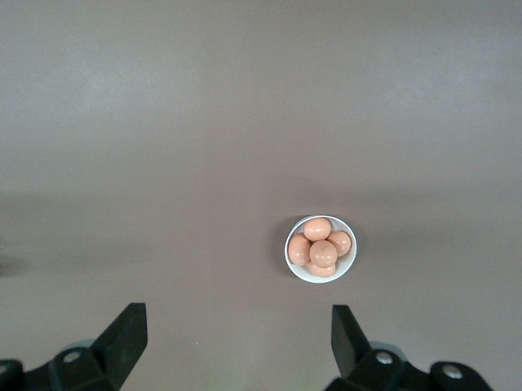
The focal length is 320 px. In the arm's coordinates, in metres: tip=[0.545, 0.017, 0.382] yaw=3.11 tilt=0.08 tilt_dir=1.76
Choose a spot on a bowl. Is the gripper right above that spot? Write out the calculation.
Bowl: pixel (345, 261)
Where the gripper would land: (250, 188)
Offset right in the image ~ 0.157 m
Offset up in the image ~ -0.120 m
Image right, in the arm's axes = (cos(yaw), sin(yaw)) = (cos(3.11), sin(3.11)) = (-1.000, 0.032)
Image up, in the arm's axes = (-sin(yaw), cos(yaw)) = (-0.032, -1.000)
Move = offset right * image right + offset up * image up = 0.157 * (-1.000, 0.032) + (-0.120) * (-0.032, -1.000) = (-0.153, 0.125) m
Target = tip + move = (0.545, 0.017) + (-0.153, 0.125) = (0.392, 0.142) m
Length of the move = sqrt((-0.153)**2 + 0.125**2) = 0.198 m
Lined up (within 0.02 m)? 0.198 >= 0.02, so no
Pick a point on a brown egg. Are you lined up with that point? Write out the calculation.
Brown egg: pixel (338, 238)
Where the gripper would land: (250, 188)
Offset right in the image ~ 0.143 m
Offset up in the image ~ -0.079 m
Image right, in the arm's axes = (cos(yaw), sin(yaw)) = (cos(3.11), sin(3.11)) = (-1.000, 0.032)
Image up, in the arm's axes = (-sin(yaw), cos(yaw)) = (-0.032, -1.000)
Move = offset right * image right + offset up * image up = 0.143 * (-1.000, 0.032) + (-0.079) * (-0.032, -1.000) = (-0.140, 0.084) m
Target = tip + move = (0.545, 0.017) + (-0.140, 0.084) = (0.405, 0.101) m
Length of the move = sqrt((-0.140)**2 + 0.084**2) = 0.163 m
Lined up (within 0.02 m)? 0.163 >= 0.02, so no
